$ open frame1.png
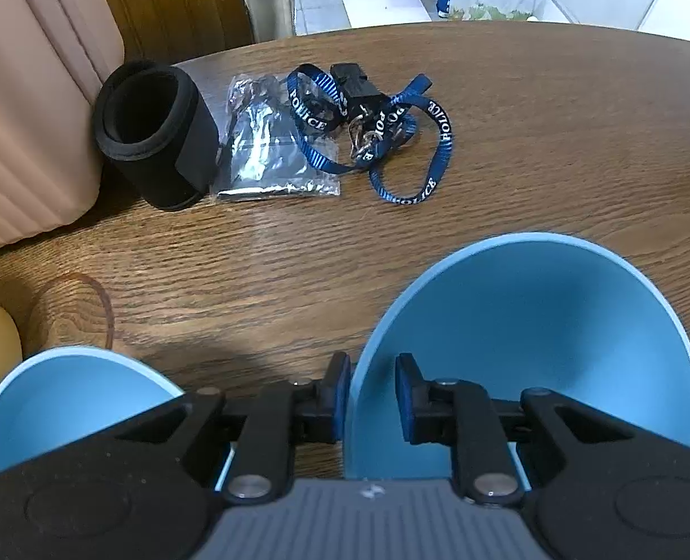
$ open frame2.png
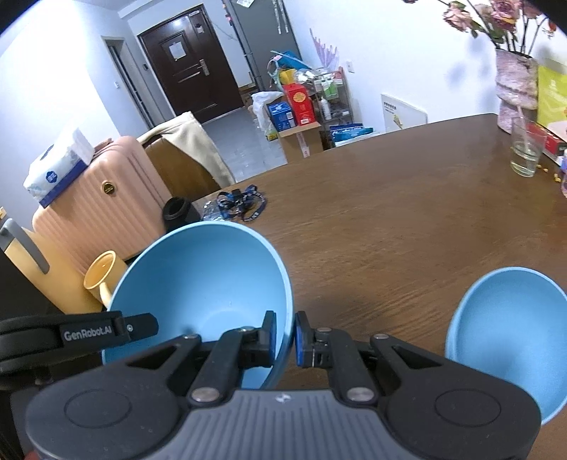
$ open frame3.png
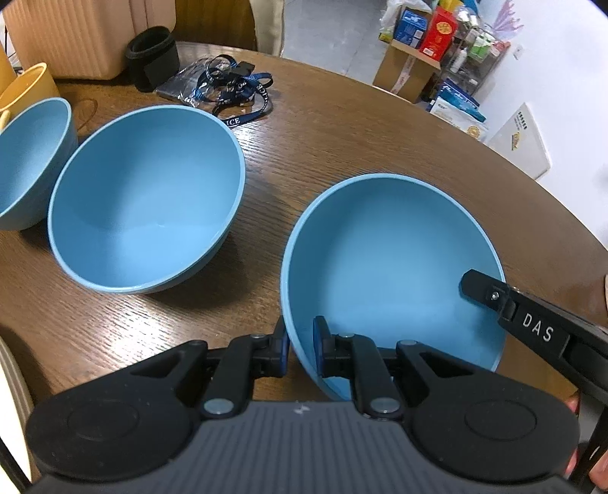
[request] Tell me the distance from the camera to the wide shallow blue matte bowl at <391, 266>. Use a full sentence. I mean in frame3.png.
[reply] In camera coordinates, the wide shallow blue matte bowl at <391, 266> has a depth of 19.8 cm.
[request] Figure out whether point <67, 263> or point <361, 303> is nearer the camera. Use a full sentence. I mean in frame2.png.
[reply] Comparing point <361, 303> and point <67, 263>, the smaller distance from the camera belongs to point <361, 303>.
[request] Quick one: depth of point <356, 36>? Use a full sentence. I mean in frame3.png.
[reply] The z-distance from the camera to point <356, 36> is 186.8 cm.
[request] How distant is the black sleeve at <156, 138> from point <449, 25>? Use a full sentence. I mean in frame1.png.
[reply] The distance from point <449, 25> to the black sleeve at <156, 138> is 25.9 cm.
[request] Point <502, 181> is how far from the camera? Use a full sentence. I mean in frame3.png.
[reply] Looking through the camera, point <502, 181> is about 33.6 cm away.
